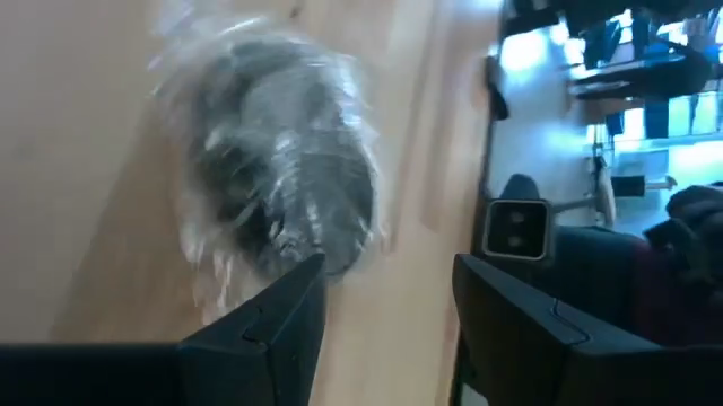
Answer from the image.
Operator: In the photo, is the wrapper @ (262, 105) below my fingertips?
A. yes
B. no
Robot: B. no
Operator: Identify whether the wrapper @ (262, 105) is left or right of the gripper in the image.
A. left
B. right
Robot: A. left
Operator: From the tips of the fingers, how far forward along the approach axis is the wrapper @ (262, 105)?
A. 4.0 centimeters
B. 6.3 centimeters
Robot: A. 4.0 centimeters
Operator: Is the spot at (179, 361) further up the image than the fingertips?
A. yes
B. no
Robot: B. no
